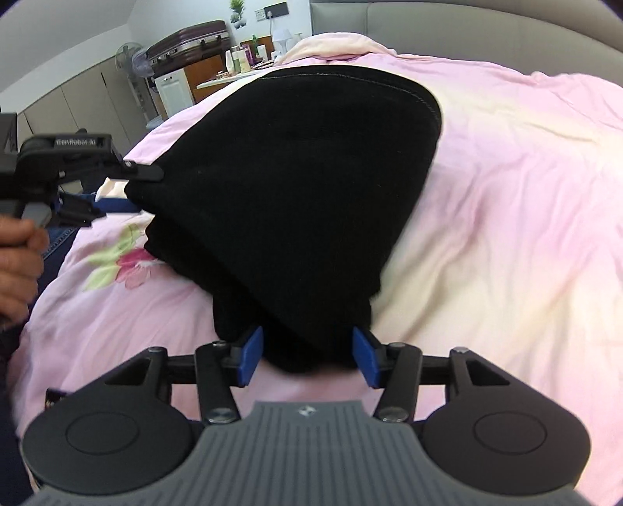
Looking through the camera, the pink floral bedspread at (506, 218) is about 0.210 m away.
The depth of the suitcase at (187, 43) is 1.310 m.
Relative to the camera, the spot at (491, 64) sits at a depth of 0.602 m.
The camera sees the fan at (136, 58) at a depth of 1.679 m.
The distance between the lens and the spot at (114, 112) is 2.142 m.
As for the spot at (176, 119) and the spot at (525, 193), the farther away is the spot at (176, 119).
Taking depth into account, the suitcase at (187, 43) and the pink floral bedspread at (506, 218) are 1.941 m apart.
